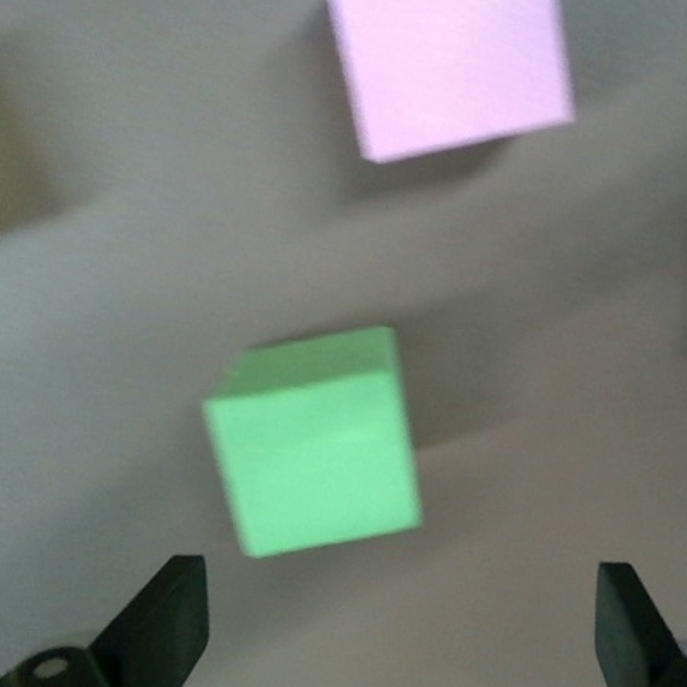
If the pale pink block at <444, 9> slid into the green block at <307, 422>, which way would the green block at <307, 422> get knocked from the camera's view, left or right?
left
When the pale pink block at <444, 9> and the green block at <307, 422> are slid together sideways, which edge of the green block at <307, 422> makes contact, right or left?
right
